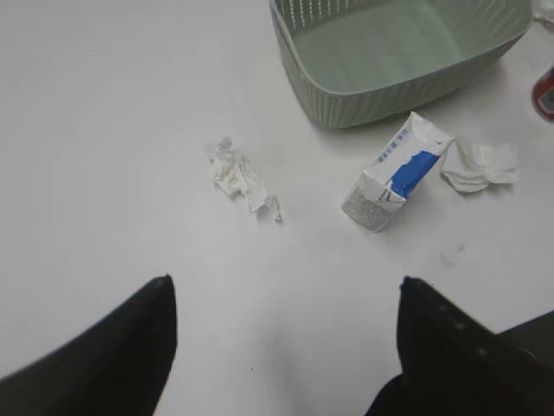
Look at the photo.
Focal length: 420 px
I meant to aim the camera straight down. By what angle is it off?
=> 16°
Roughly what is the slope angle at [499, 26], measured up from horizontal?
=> 88°
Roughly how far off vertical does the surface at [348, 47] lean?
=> 89°
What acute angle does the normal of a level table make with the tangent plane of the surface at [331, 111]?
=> 9°
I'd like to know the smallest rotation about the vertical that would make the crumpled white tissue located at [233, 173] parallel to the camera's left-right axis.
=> 44°
